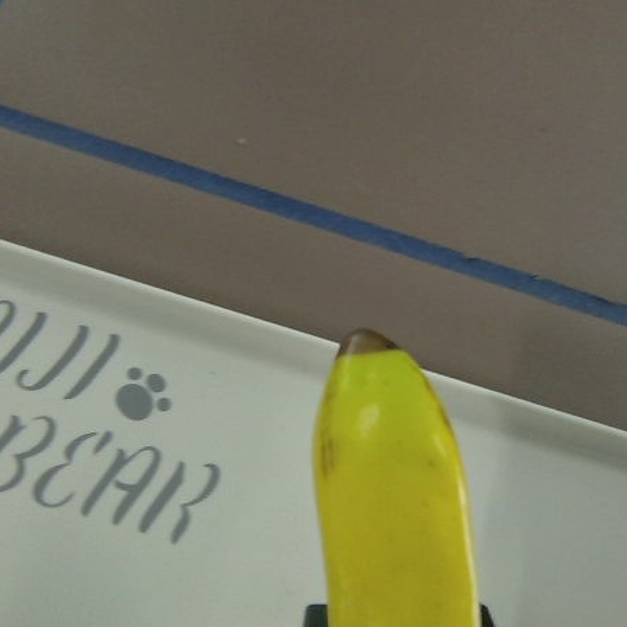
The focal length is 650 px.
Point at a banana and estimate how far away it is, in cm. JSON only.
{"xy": [389, 481], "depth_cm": 13.5}
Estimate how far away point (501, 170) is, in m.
0.298
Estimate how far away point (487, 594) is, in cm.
23.5
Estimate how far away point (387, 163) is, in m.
0.291
